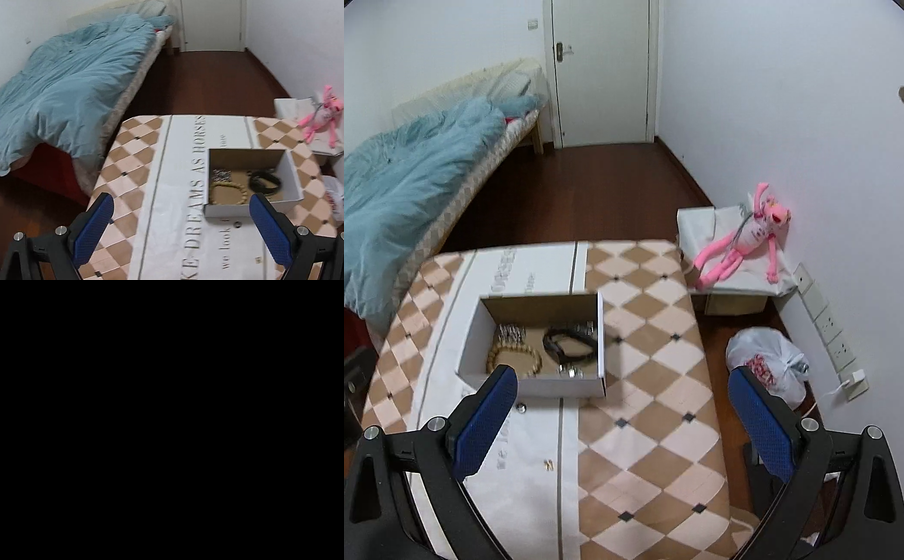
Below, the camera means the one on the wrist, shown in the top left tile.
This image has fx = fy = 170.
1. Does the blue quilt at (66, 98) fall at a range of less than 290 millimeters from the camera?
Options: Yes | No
No
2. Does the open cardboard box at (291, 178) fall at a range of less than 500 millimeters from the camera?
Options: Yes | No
Yes
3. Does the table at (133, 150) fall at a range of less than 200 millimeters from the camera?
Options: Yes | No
No
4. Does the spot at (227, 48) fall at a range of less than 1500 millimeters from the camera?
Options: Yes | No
No
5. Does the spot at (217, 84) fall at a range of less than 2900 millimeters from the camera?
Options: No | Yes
Yes
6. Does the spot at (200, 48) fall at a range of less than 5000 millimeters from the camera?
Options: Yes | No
Yes
